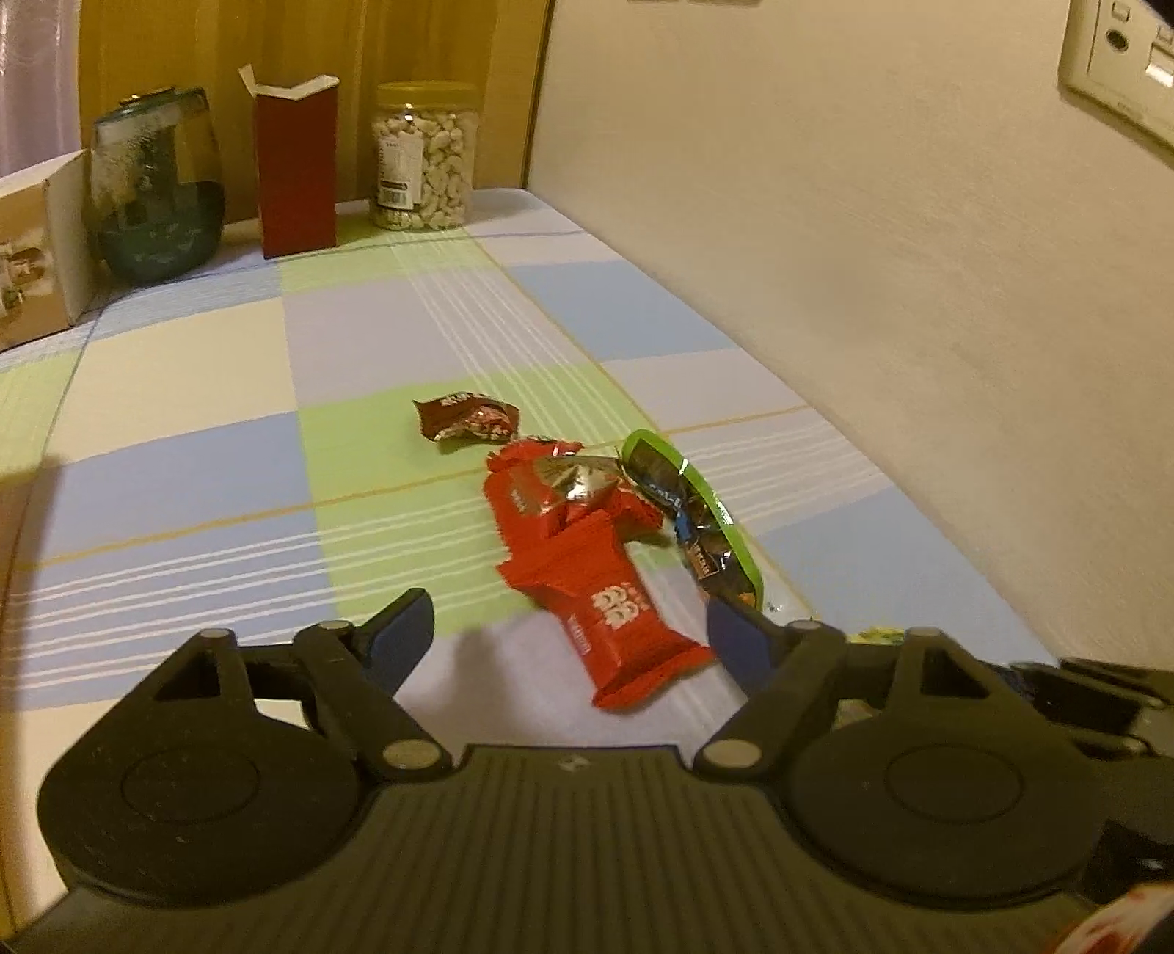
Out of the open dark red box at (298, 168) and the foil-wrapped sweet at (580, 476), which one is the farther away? The open dark red box is farther.
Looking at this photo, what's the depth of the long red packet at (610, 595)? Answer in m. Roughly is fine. Roughly 0.17m from the viewpoint.
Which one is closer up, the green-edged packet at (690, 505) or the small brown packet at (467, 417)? That would be the green-edged packet.
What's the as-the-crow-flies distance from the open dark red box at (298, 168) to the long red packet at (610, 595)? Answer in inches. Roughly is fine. ~16in
